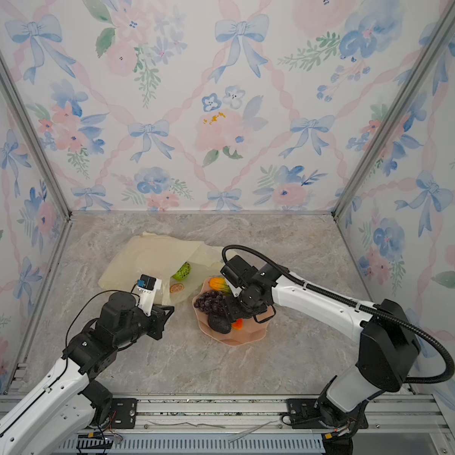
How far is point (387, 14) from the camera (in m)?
0.750
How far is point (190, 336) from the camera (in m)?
0.896
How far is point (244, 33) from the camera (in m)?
0.789
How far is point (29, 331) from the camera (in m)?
0.949
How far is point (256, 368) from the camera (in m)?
0.838
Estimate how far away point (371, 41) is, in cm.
79.5
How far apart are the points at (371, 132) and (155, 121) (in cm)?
76.7
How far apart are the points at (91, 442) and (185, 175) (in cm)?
92.2
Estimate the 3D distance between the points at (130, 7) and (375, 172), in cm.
97.7
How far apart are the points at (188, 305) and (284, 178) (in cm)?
64.5
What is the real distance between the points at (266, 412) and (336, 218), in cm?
88.9
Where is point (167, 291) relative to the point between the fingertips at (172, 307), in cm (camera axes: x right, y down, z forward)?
-1.6, -4.4, 0.6
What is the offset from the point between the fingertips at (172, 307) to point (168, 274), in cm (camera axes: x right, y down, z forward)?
-1.4, -8.4, 4.0
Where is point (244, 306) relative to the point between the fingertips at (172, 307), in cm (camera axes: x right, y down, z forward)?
18.7, -1.1, -3.1
